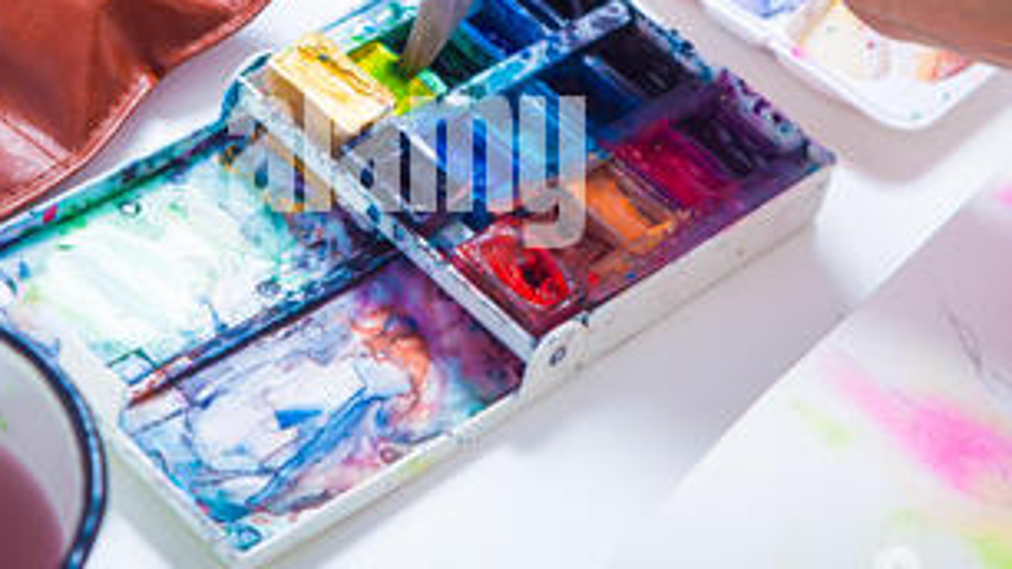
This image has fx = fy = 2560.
Question: Grasp planning: width of the open paint box at pixel (395, 243)? Use centimeters. Leave out the unit.
Answer: 10.0

Question: In this picture, how far from the camera is the open paint box at pixel (395, 243)? Use centimeters. Leave out the unit.
Answer: 59.8

